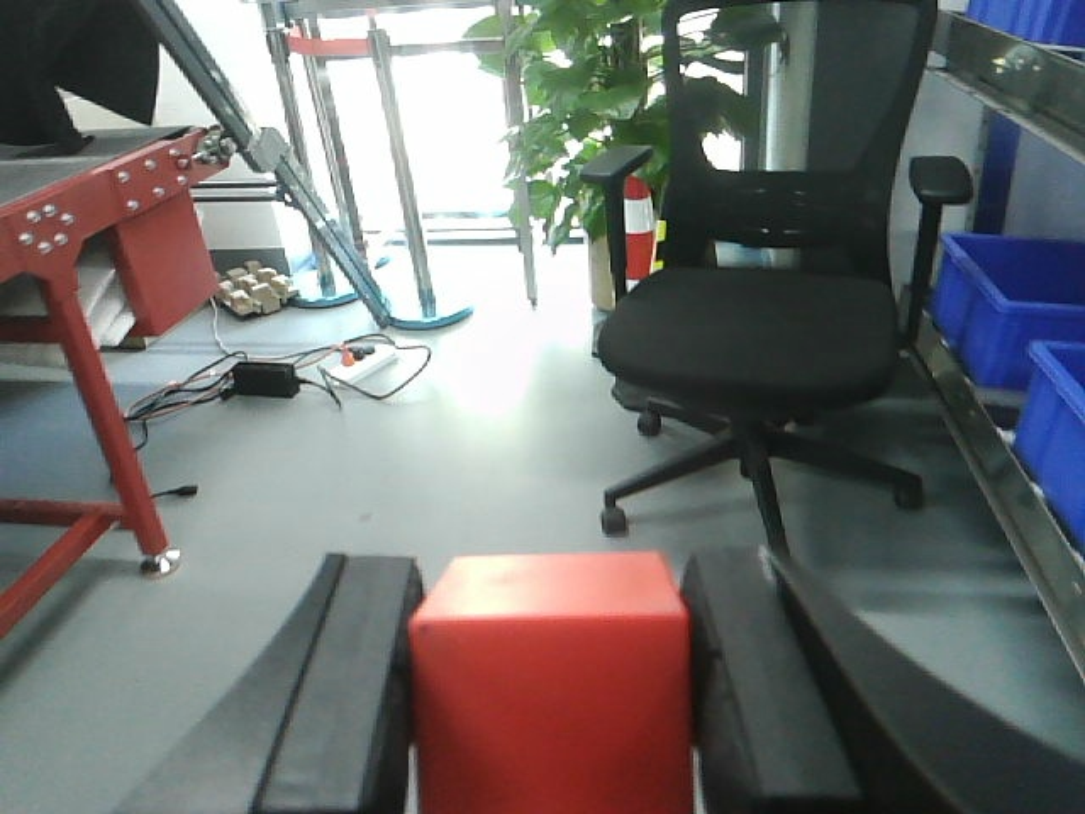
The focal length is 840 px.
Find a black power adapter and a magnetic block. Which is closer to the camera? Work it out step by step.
Black power adapter: pixel (268, 375), depth ≈ 223.6 cm
Magnetic block: pixel (550, 696), depth ≈ 9.0 cm
Compare the depths: 9.0 < 223.6
Closer: magnetic block
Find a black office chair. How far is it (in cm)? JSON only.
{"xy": [753, 333], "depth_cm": 136.0}
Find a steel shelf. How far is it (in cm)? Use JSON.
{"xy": [994, 465], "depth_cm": 122.4}
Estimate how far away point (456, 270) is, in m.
2.941
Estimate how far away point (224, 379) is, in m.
2.355
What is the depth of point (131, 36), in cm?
156.2
